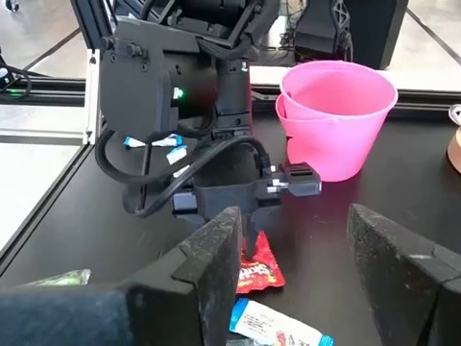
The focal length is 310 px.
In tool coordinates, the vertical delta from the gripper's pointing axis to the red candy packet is 6.0 inches down.
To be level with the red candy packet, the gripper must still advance 6.4 inches.
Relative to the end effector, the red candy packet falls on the left.
